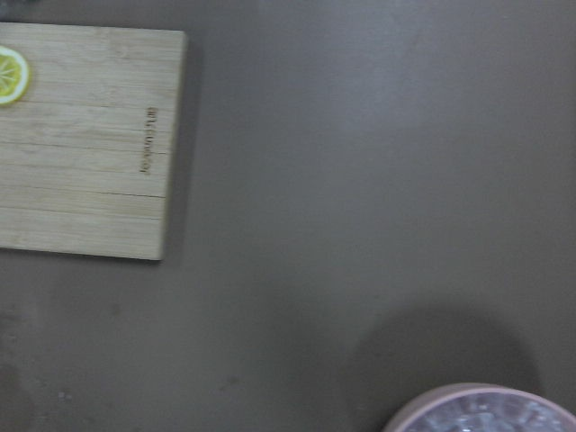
The 3D distance between the spot at column 148, row 279 and the spot at column 441, row 255 comes to 0.300 meters.
The spot at column 48, row 366 and the spot at column 73, row 364 sit about 0.027 meters from each other.
The spot at column 510, row 368 is at a depth of 0.407 meters.
The distance between the lens and the spot at column 73, row 364 is 0.431 meters.
The depth of the spot at column 180, row 400 is 0.422 meters.
Judging by eye, the spot at column 85, row 72 is 0.436 meters from the camera.
Judging by eye, the spot at column 148, row 279 is 0.433 meters from the camera.
The z-distance from the camera to the spot at column 48, row 366 is 0.432 meters.
